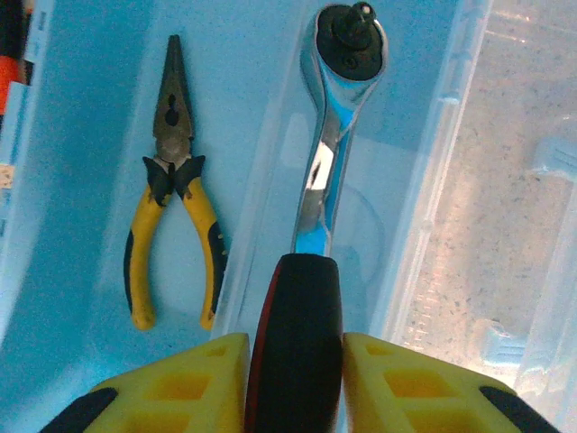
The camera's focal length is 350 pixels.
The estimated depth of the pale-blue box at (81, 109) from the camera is 6.2 inches.
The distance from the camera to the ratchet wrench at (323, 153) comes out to 4.7 inches.
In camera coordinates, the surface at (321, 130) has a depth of 4.7 inches.
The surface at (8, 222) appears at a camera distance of 5.3 inches.
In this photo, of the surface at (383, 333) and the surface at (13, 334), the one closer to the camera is the surface at (13, 334).
